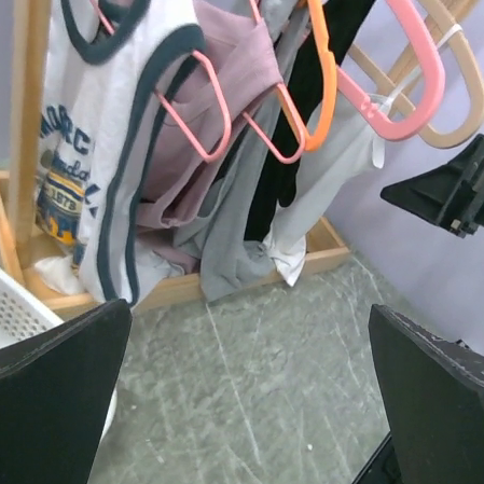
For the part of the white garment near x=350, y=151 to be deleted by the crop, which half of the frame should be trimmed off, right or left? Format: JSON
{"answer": "right"}
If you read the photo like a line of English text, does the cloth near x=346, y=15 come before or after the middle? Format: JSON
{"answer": "after"}
